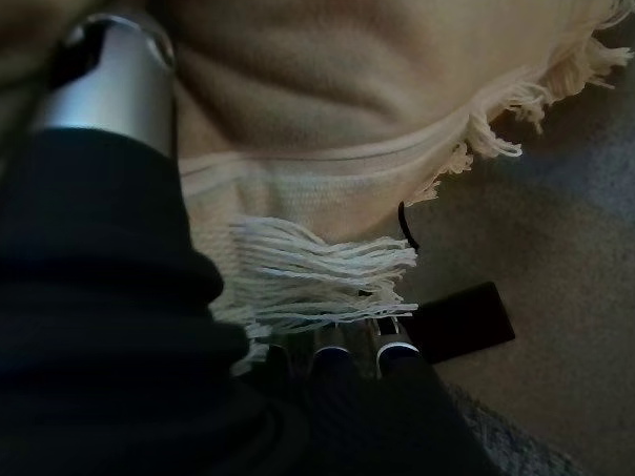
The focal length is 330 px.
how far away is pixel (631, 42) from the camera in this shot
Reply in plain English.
As far as I can tell, pixel (631, 42) is 261 mm from the camera.
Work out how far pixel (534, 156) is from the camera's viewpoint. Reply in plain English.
Pixel (534, 156) appears at a camera distance of 318 mm.
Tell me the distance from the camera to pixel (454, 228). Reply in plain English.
The scene depth at pixel (454, 228) is 355 mm.
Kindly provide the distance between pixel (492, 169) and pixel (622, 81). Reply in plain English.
The direct distance between pixel (492, 169) and pixel (622, 81) works out to 109 mm.
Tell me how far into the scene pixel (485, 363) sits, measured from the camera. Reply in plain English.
Pixel (485, 363) is at a depth of 389 mm.
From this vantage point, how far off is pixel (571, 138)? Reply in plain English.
Measured from the camera, pixel (571, 138) is 305 mm away.
